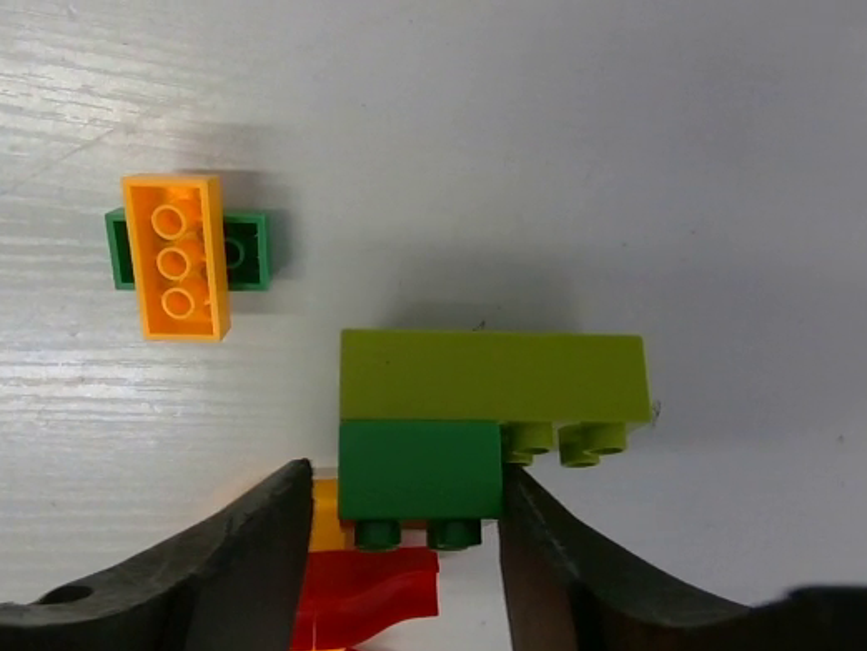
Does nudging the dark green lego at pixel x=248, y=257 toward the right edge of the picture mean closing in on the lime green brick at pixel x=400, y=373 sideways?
yes
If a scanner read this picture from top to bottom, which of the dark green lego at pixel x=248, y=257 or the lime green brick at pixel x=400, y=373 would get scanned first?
the dark green lego
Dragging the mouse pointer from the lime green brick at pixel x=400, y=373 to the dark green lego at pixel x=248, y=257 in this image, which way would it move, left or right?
left
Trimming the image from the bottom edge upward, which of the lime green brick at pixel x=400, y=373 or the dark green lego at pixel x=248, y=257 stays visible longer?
the dark green lego
